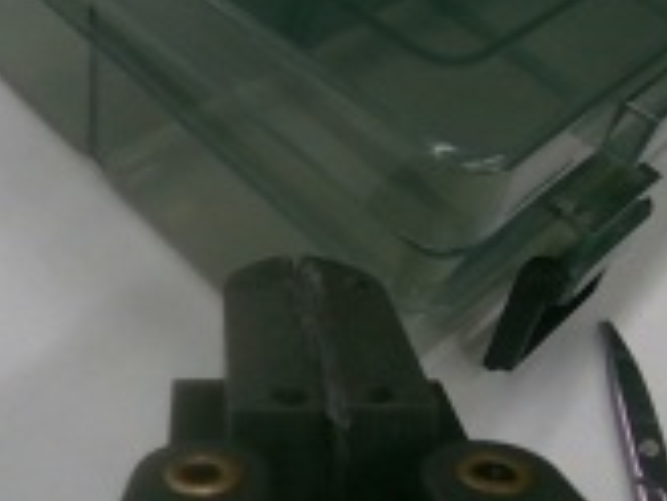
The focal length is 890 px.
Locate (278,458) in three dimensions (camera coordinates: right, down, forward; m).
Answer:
(-0.005, 0.018, 0.076)

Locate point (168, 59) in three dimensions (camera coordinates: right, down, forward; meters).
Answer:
(-0.023, -0.026, 0.118)

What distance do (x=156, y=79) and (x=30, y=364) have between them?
0.047 meters

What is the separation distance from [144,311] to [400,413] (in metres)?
0.073

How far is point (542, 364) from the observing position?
15.3 centimetres

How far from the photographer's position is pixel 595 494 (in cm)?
14.0

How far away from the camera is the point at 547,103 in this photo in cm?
19.5

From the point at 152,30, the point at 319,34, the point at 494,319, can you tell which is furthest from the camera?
the point at 319,34

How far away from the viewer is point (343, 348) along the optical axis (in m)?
0.085

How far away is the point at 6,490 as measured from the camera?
0.116m

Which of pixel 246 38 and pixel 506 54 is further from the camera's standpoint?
pixel 506 54

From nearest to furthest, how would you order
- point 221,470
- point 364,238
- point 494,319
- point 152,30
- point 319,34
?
1. point 221,470
2. point 364,238
3. point 152,30
4. point 494,319
5. point 319,34

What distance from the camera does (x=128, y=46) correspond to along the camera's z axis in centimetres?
12.4

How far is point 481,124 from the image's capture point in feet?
0.610

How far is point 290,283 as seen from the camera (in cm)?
9.8

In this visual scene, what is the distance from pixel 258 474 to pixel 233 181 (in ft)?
0.190

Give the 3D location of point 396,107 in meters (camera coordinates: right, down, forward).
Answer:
(0.012, -0.029, 0.182)

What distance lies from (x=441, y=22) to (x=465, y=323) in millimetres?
85

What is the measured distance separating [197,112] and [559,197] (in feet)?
0.163

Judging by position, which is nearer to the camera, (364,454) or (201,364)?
(364,454)

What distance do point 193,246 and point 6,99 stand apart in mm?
50

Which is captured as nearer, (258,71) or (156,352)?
(258,71)

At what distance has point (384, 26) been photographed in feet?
0.617
